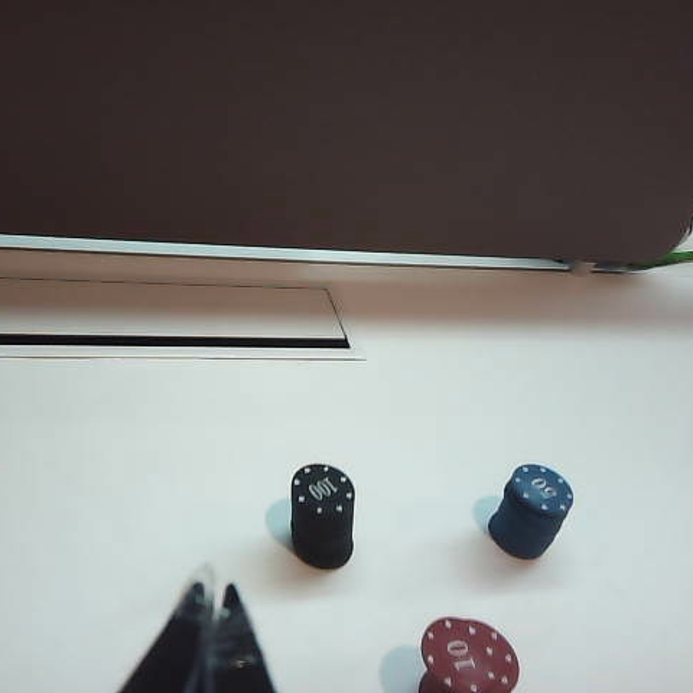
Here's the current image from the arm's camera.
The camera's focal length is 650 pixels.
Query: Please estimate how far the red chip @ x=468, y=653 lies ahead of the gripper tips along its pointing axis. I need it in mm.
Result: about 149 mm
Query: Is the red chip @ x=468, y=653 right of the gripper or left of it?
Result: right
